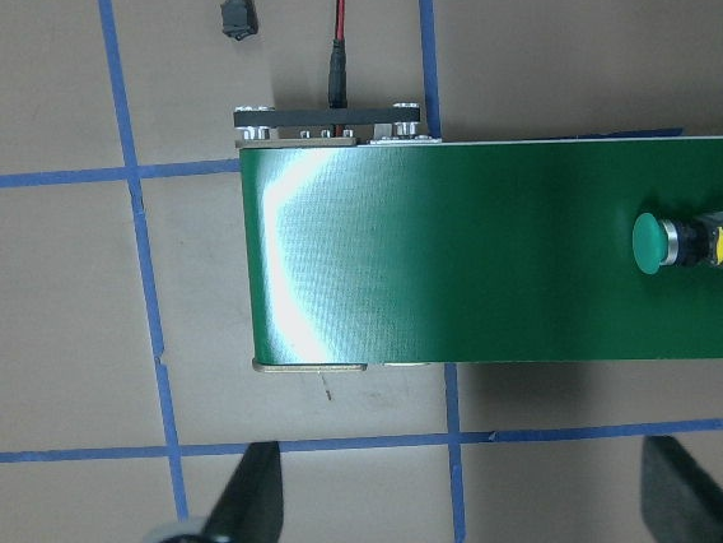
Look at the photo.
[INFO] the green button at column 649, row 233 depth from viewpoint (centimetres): 36.8
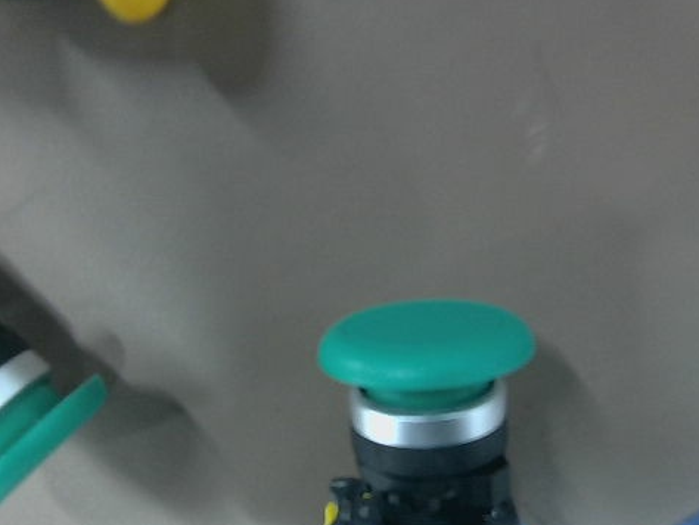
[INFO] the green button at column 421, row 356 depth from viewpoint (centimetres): 11.8
